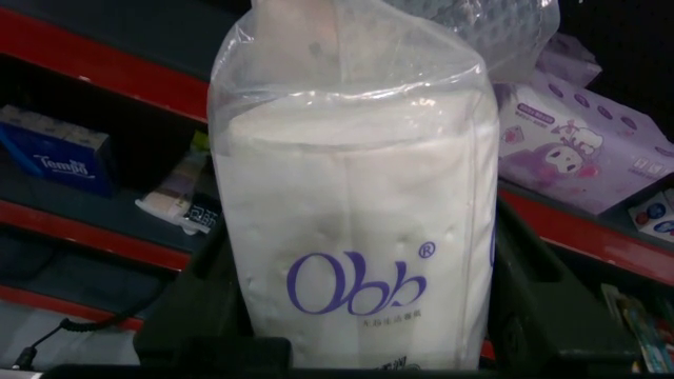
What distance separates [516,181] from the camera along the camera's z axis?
39.4 centimetres

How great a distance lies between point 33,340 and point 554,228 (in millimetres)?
1153

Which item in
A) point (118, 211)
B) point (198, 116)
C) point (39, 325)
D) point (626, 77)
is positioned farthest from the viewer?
point (39, 325)

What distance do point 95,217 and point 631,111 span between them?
838 mm

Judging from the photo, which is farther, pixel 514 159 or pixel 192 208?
pixel 192 208

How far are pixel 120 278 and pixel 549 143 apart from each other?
1.025 m

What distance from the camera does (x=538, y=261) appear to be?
87 mm

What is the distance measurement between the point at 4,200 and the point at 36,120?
0.164 meters

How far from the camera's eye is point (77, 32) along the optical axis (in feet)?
1.067

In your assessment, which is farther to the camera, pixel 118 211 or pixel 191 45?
pixel 118 211

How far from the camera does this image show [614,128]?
352mm

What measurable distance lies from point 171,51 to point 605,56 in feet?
1.902

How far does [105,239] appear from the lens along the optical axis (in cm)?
64.1

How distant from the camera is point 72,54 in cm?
33.2

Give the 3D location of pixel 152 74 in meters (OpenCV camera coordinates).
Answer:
(-0.185, -0.115, 0.342)

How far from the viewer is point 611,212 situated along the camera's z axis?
0.434 meters

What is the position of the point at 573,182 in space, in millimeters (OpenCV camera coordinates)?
(267, -7, 385)

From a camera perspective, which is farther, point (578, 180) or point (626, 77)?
point (626, 77)

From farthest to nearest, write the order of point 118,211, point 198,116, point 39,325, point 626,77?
point 39,325
point 118,211
point 626,77
point 198,116

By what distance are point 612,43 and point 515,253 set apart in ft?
1.878

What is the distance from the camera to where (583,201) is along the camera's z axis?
404 mm

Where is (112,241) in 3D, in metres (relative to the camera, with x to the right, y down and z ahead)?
(-0.425, 0.101, 0.644)

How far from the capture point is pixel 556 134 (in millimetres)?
344
